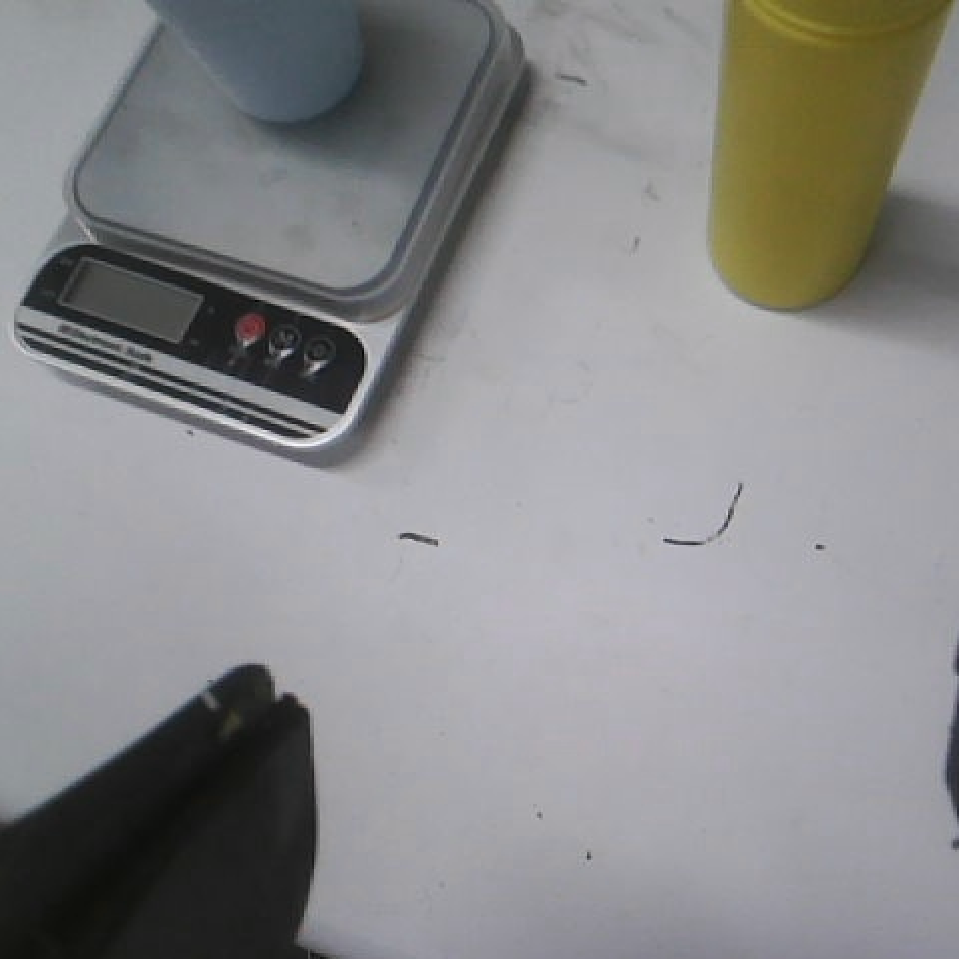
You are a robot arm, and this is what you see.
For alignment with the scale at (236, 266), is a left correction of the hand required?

yes

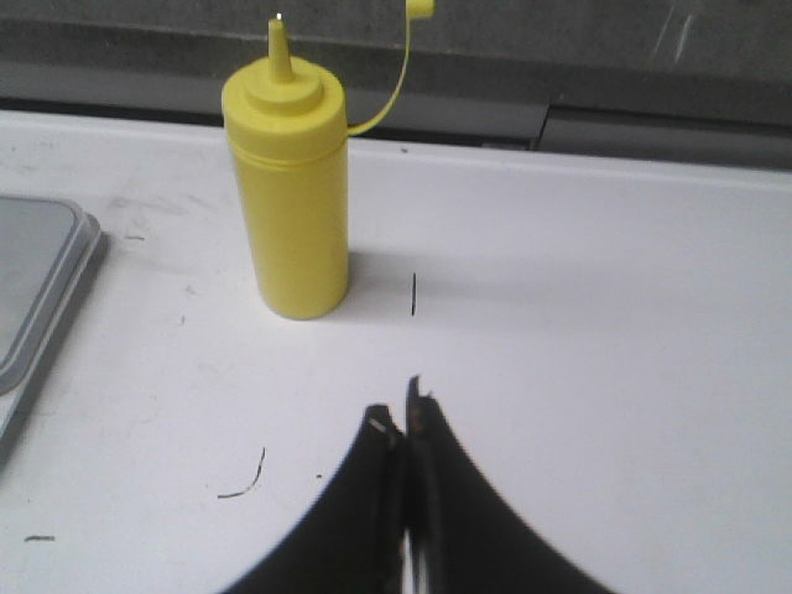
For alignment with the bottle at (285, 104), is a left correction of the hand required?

yes

